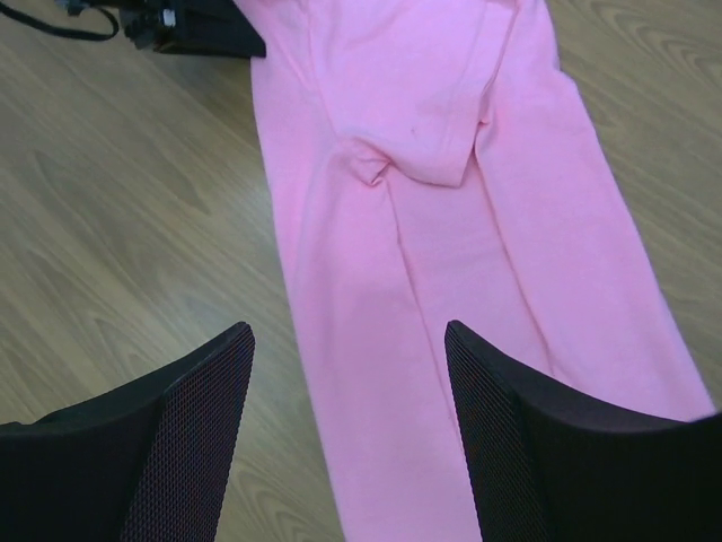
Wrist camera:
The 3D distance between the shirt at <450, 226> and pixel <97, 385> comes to 0.31 m.
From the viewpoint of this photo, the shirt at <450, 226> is 0.33 m away.
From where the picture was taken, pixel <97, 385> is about 0.36 m away.
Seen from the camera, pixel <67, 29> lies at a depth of 0.42 m.
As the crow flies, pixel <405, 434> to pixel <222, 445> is 0.21 m.
